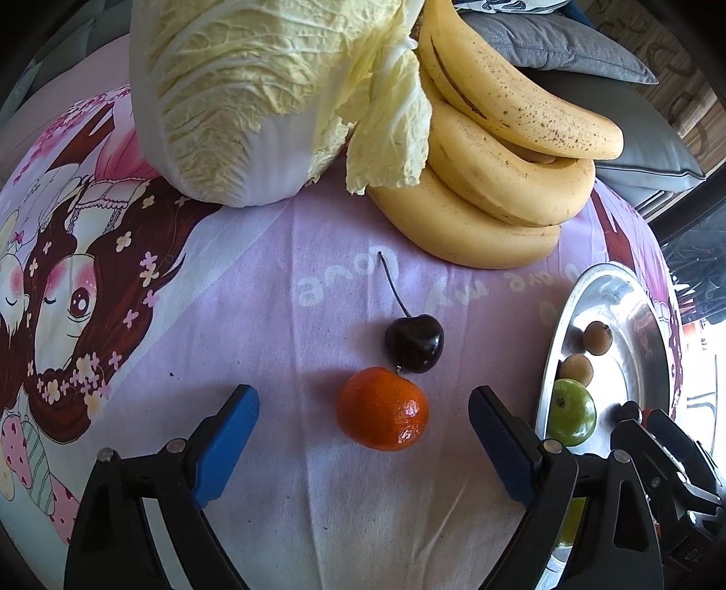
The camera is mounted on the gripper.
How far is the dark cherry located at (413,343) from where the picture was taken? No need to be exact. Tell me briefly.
Somewhere near 0.12 meters.
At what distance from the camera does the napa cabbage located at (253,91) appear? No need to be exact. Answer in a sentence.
It's roughly 0.05 meters from the lens.
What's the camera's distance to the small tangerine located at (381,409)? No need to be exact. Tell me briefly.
0.10 meters, roughly.
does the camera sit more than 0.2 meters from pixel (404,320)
no
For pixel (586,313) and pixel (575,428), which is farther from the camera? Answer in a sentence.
The more distant is pixel (586,313).
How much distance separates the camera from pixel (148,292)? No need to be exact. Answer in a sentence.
The camera is 0.12 meters from pixel (148,292).
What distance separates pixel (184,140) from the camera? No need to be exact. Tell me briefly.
Estimated at 0.07 meters.
